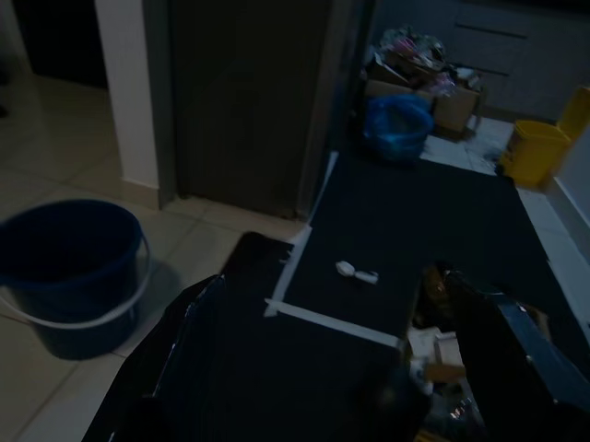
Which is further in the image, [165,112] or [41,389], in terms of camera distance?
[165,112]

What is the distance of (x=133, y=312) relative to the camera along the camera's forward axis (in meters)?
0.79

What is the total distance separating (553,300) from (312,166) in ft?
2.70

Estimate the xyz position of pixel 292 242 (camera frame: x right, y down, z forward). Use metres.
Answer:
(-0.006, 0.060, 1.136)

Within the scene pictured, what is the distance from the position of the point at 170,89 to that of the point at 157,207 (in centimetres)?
36.3

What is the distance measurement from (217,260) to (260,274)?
0.13 metres

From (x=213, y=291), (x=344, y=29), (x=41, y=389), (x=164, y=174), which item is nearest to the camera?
(x=213, y=291)

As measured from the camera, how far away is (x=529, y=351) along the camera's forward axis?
0.07 m

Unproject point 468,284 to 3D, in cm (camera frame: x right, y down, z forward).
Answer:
(4.6, 1.6, 9.6)

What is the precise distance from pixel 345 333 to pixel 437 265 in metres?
0.27

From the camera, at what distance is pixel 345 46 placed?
0.93 metres

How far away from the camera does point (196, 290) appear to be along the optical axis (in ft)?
0.32

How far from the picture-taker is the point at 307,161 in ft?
3.57

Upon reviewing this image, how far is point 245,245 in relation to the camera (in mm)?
1093

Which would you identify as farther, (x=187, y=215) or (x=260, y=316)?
(x=187, y=215)

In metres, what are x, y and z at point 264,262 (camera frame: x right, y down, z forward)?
(-0.086, 0.112, 1.047)

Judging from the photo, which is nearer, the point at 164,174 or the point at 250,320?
the point at 250,320

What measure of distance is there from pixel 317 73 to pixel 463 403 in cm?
79.5

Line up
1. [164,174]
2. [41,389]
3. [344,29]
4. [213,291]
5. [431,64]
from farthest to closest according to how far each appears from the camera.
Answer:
[431,64]
[164,174]
[344,29]
[41,389]
[213,291]

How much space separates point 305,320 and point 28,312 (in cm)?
56.3

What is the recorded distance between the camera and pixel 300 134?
1.04 metres

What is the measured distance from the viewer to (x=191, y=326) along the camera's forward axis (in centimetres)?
8.3

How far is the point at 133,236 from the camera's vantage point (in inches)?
29.53
